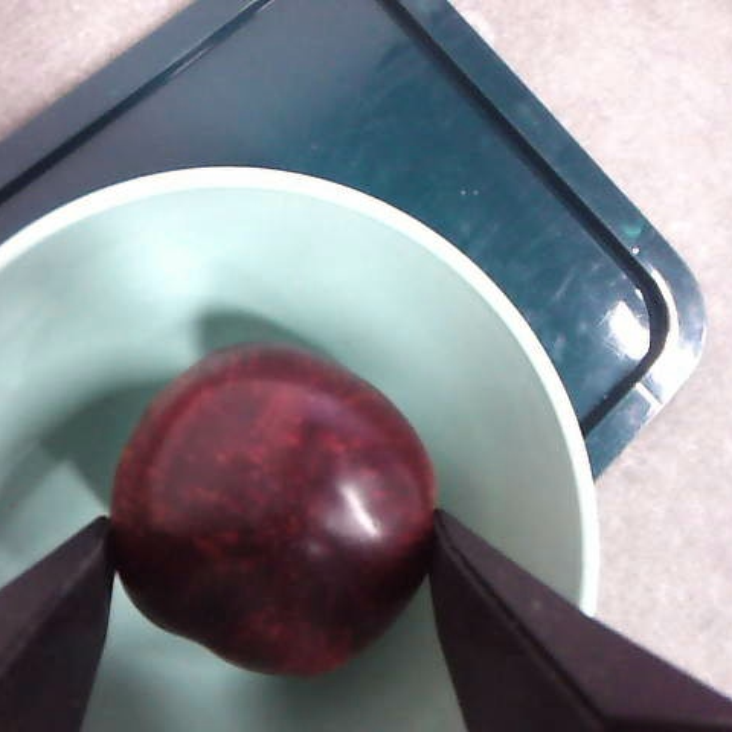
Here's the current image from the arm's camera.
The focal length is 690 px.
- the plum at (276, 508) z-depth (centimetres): 10.4
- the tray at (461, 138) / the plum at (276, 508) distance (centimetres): 13.8
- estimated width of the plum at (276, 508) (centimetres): 5.4
